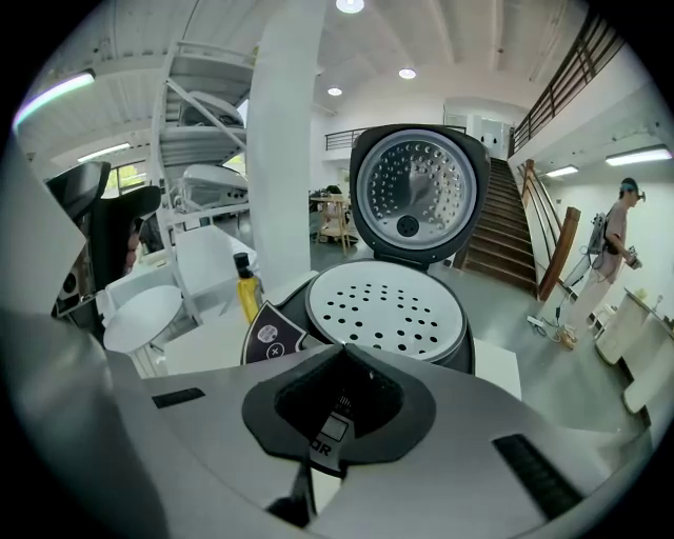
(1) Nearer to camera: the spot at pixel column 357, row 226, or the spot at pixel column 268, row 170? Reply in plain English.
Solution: It looks like the spot at pixel column 357, row 226 is nearer.
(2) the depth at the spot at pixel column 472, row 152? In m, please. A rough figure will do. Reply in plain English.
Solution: Somewhere near 0.19 metres.
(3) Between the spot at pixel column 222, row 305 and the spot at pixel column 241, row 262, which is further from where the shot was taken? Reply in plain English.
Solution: My answer is the spot at pixel column 222, row 305.
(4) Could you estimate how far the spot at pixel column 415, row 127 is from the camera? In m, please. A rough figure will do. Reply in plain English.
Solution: Approximately 0.21 metres.
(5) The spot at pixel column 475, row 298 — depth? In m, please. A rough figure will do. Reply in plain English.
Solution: Maybe 1.39 metres.
